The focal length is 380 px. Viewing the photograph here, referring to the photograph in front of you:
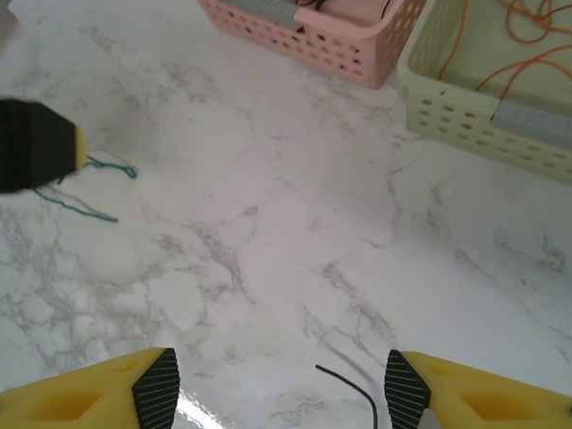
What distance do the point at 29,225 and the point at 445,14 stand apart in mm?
428

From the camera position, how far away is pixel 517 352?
0.823ft

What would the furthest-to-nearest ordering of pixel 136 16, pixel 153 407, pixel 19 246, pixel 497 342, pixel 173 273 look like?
pixel 136 16 > pixel 19 246 > pixel 173 273 > pixel 497 342 > pixel 153 407

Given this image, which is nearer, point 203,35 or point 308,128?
point 308,128

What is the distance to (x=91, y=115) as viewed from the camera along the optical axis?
1.333 feet

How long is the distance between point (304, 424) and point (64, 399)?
0.238 m

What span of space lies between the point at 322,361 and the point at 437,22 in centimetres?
25.9

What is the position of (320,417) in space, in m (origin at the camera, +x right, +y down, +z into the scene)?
(0.025, 0.146, 0.268)

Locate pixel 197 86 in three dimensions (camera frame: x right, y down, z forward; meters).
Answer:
(-0.090, -0.129, 0.382)

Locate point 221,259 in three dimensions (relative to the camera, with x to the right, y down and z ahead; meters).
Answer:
(-0.056, 0.038, 0.321)

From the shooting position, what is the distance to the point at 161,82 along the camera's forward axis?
0.394 m

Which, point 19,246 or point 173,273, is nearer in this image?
point 173,273

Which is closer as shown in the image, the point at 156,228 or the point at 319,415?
the point at 319,415

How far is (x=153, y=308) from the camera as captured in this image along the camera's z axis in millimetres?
324

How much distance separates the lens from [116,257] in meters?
0.347

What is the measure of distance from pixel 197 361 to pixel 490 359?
21.7 cm

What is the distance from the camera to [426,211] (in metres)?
0.292

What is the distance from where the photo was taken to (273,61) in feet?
1.205

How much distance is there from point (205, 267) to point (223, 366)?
0.083 m

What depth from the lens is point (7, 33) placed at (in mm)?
249

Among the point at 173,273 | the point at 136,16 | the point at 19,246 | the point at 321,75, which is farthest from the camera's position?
the point at 136,16

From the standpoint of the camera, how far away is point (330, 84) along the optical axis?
0.345 meters

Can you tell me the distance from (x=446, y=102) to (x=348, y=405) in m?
0.213
